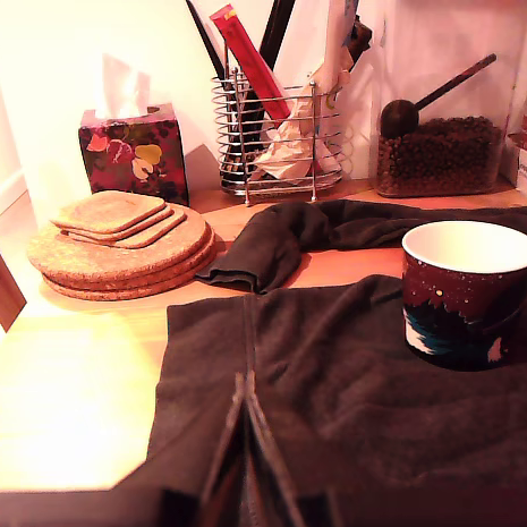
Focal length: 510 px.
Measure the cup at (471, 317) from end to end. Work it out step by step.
Real span ≈ 10.7 cm
Opposite edges: (471, 221), (471, 370)
Span in pixels = 370 - 221 = 149 px
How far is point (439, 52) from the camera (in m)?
0.64
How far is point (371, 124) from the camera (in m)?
0.69
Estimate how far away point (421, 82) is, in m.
0.66
